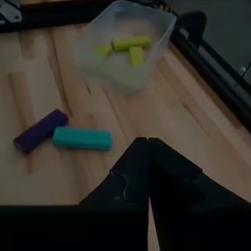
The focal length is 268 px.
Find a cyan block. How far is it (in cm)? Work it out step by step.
Pixel: (82, 139)
Opposite edges: (53, 136), (111, 141)
Apparent span = √((111 − 53)² + (141 − 136)²) = 58 px
True span ≈ 7.6 cm
Distance from the camera = focal length × true span ÷ apparent span = 268 × 7.6 ÷ 58 = 35.1 cm
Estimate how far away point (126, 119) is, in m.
0.40
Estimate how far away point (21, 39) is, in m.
0.52
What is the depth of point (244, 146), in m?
0.38
